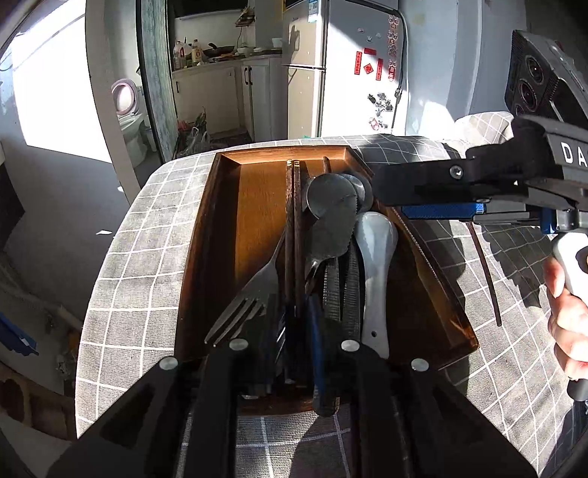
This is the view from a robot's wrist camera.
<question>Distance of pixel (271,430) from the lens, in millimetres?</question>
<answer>Around 94 mm.</answer>
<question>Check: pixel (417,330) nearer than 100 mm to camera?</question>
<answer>Nope.</answer>
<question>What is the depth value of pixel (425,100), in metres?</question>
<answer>Around 0.708 m.</answer>
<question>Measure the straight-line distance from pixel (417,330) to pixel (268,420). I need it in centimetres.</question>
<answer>Around 10.8 cm.</answer>
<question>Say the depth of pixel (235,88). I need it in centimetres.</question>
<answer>Around 162.3 cm.</answer>
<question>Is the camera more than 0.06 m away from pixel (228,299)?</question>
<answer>Yep.</answer>
